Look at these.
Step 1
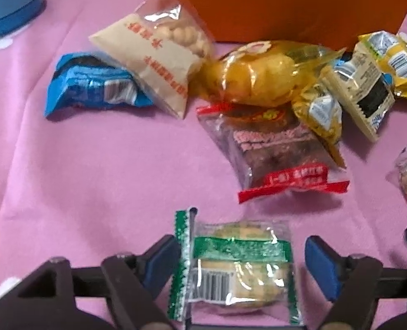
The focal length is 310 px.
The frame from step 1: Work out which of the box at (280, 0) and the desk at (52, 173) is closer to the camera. the desk
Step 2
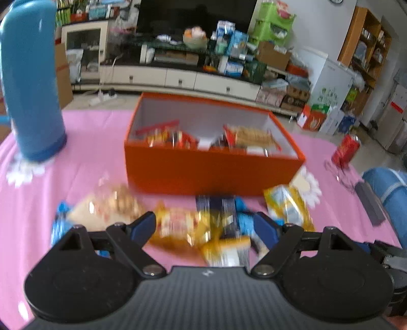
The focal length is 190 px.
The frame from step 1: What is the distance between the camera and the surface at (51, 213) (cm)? 18.4cm
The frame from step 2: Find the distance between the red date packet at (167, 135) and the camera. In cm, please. 30.1cm
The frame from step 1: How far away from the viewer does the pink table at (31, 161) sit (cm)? 20.6cm
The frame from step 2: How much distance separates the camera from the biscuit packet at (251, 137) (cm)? 30.2cm
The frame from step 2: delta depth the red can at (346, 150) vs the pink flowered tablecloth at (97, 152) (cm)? 14.7cm
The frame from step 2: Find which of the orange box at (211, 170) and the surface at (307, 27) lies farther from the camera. the surface at (307, 27)
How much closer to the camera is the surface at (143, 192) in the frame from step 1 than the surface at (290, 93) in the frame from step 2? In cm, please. 134.1cm
